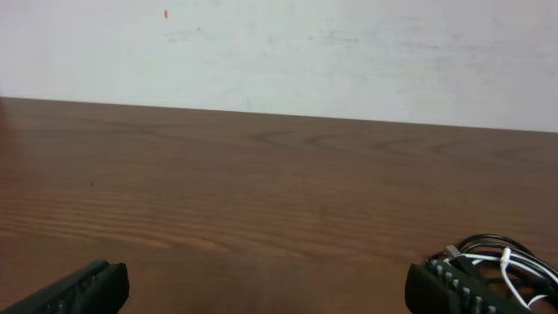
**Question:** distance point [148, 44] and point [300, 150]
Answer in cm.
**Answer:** approx 32.5 centimeters

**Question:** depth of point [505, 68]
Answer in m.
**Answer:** 0.566 meters, roughly.

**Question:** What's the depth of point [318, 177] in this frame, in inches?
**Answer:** It's about 17.4 inches away.

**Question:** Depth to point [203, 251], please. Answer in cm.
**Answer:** 31.6 centimeters from the camera.

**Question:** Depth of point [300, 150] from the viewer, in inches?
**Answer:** 19.8 inches or so.

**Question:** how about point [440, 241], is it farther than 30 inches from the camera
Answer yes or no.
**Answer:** No.

